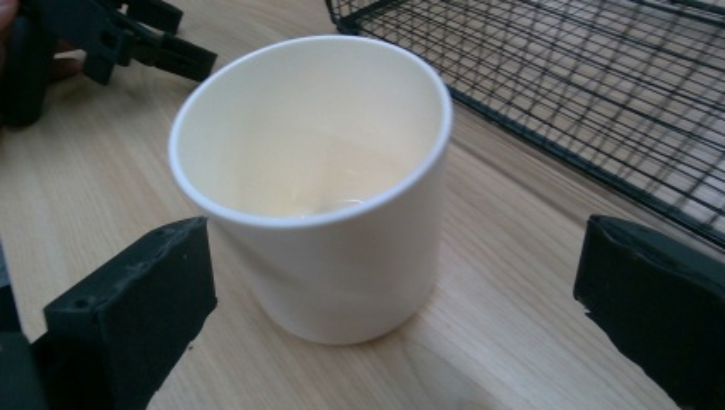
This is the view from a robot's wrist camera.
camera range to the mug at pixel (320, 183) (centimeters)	17.7
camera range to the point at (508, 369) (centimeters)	14.4
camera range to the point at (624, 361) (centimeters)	14.1
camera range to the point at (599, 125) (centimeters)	21.7
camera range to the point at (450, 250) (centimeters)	17.7
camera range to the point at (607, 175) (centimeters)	18.9
